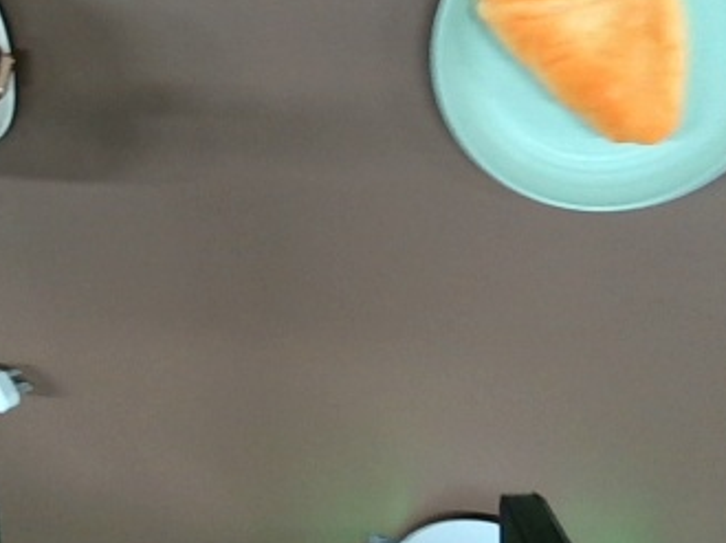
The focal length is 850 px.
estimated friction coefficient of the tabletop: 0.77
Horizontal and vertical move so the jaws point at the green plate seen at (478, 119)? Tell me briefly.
The offset is 11.2 cm to the right and 5.4 cm up.
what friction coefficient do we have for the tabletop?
The tabletop's estimated friction coefficient is 0.77.
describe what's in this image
A brownish-grey surface seen from above, with a golden-brown pastry-like wedge on a light teal plate at top right, a white pronged object and part of a black-rimmed white item at the left edge, and a white round object with a dark rim next to a black piece at the bottom.
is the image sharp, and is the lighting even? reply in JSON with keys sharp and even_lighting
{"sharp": false, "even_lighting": false}
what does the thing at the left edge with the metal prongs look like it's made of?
The body looks like white plastic and the prongs look like metal.
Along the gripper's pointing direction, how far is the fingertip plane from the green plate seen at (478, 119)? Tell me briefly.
38.5 cm.
